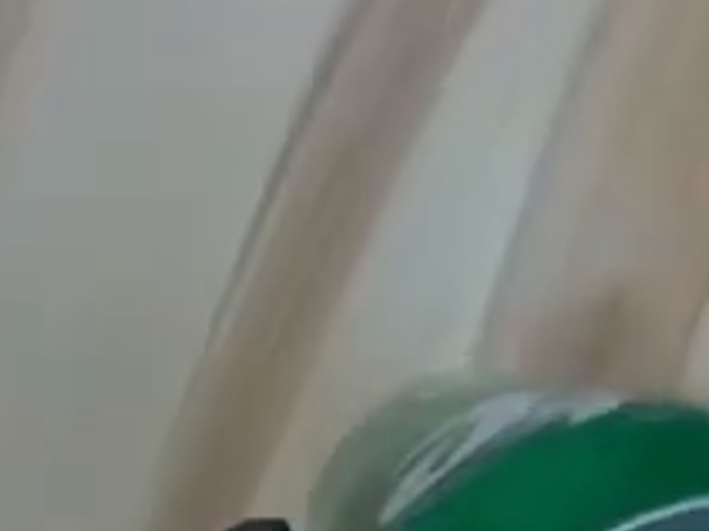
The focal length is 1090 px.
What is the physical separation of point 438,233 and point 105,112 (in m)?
0.061

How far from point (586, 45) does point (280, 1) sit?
0.185 feet

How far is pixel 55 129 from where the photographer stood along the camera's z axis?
201 millimetres

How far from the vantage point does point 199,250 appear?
0.201 m

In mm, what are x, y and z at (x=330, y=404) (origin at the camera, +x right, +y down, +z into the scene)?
(-4, 26, 201)

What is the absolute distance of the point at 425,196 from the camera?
0.667 feet

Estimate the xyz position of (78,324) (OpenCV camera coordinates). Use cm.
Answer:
(-4.7, 1.1, 19.9)

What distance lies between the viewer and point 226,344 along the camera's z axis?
20.0 centimetres

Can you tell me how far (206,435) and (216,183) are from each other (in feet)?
0.147

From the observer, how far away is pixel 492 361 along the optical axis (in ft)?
0.664

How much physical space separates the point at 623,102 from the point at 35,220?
10.8 centimetres

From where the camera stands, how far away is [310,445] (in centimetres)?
20.0

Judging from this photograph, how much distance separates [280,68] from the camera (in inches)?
8.00

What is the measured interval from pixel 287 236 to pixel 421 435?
4.3cm

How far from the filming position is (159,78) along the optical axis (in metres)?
0.202

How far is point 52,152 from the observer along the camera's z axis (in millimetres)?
200

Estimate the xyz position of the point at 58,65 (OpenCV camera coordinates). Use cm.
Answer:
(-4.9, -3.3, 20.1)

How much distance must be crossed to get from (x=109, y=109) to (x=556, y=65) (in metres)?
0.080
